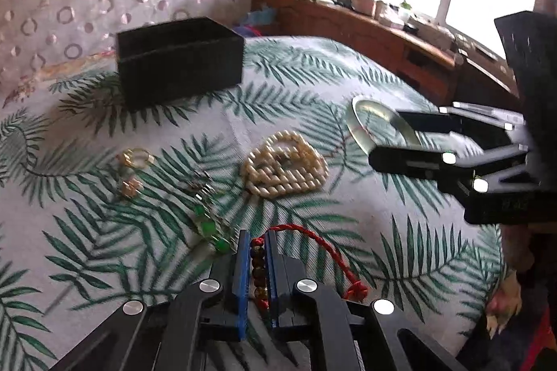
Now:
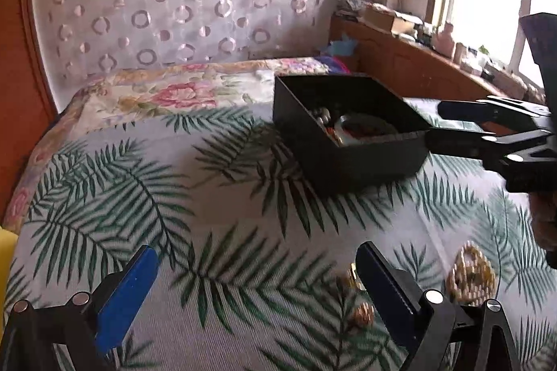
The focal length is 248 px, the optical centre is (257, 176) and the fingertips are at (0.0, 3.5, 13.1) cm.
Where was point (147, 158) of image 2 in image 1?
[30, 115]
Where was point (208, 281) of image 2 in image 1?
[40, 176]
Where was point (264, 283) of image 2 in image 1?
[69, 172]
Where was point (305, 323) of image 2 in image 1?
[86, 196]
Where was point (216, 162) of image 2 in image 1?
[69, 105]
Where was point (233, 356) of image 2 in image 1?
[39, 223]
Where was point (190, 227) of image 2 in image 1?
[40, 147]
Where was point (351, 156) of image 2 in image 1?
[128, 68]
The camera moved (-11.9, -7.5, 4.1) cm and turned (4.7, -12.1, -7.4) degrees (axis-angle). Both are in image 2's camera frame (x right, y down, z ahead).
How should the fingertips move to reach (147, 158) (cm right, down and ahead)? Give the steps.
In image 1: (30, 115)
Lens distortion: too large to triangulate
Depth ≈ 22.7 cm
Right of the camera ≈ -10.8 cm
Down from the camera ≈ -1.7 cm
From the fingertips = (right, down, depth) − fingertips = (-10.8, -1.7, 22.7) − (0.0, 3.5, 13.1) = (-10.8, -5.2, 9.6) cm
Between the fingers? no
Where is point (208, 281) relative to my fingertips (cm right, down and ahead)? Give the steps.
In image 1: (40, 176)
Lens distortion: too large to triangulate
Depth ≈ 14.5 cm
Right of the camera ≈ -3.1 cm
Down from the camera ≈ 6.7 cm
From the fingertips = (right, down, depth) − fingertips = (-3.1, 6.7, 14.5) − (0.0, 3.5, 13.1) = (-3.1, 3.2, 1.4) cm
Between the fingers? no
